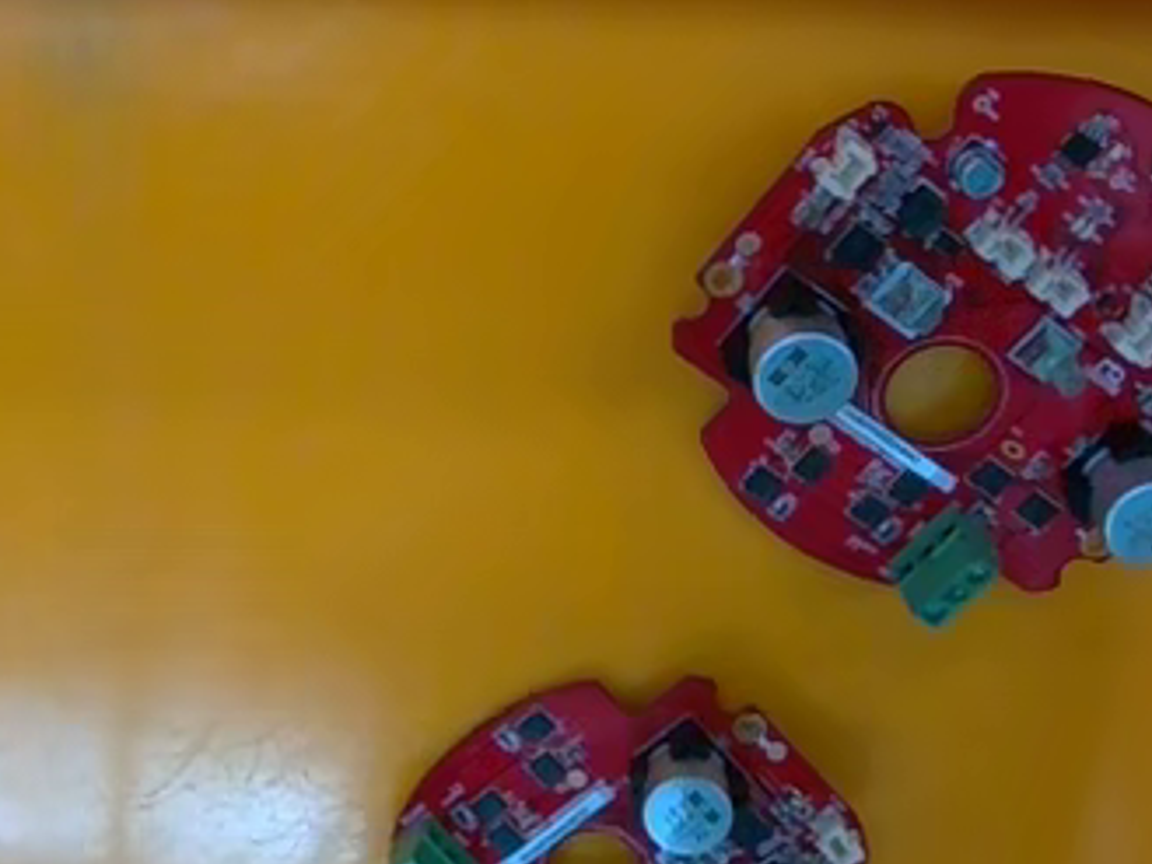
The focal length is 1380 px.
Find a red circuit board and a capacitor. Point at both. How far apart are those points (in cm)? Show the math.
Red circuit board: at (523, 785), depth ≈ 26.2 cm
Capacitor: at (789, 365), depth ≈ 20.9 cm
Gap across the image ≈ 8.5 cm
Depth gap = 26.2 − 20.9 = 5.3 cm
Distance = √(gap across the image² + depth gap²) = √(8.5² + 5.3²) = 10.0 cm
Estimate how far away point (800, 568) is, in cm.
24.9
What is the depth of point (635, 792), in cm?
25.2
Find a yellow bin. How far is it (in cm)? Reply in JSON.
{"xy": [183, 103], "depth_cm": 21.8}
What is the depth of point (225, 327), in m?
0.23
